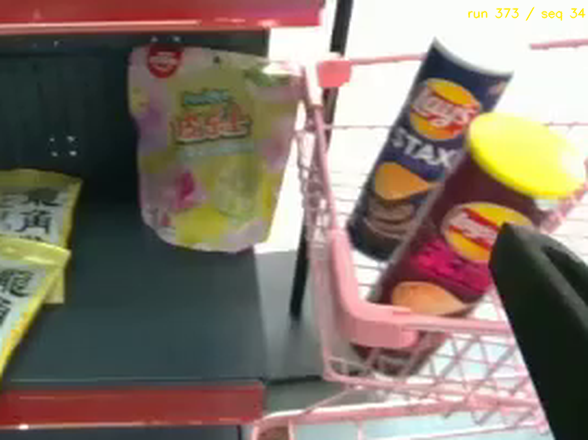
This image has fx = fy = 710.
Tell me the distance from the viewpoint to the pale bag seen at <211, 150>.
Its depth is about 71.6 centimetres.

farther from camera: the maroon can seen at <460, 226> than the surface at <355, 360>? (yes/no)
No.

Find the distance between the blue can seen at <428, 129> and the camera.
It's 56.5 centimetres away.

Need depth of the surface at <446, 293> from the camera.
Its depth is about 50.4 centimetres.

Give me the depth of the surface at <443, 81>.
The surface at <443, 81> sits about 54.4 centimetres away.

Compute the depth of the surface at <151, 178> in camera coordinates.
Estimated at 74.1 centimetres.

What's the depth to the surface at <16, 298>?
Around 66.0 centimetres.

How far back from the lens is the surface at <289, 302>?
131.3 centimetres or so.

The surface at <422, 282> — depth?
About 50.7 centimetres.

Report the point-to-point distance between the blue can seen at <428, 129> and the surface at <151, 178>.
30.5 centimetres

